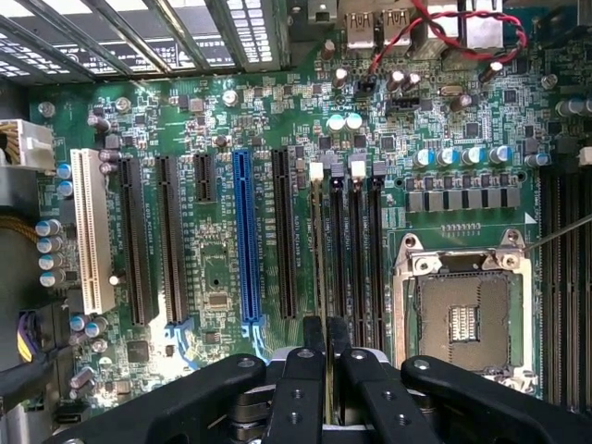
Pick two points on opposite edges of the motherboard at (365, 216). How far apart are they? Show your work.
Actual span ≈ 26.7 cm
Edges: (59, 229), (539, 209)
Span in the image = √((539 - 59)² + (229 - 209)²) = 480 px
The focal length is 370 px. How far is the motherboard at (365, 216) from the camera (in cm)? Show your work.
Distance = focal length · actual span / span in the image = 370 · 26.7 / 480 = 20.6 cm
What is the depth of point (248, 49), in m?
0.17
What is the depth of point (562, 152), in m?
0.19
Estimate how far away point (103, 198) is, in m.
0.20
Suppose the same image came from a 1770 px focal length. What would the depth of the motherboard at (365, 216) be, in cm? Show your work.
Distance = focal length · actual span / span in the image = 1770 · 26.7 / 480 = 98.5 cm
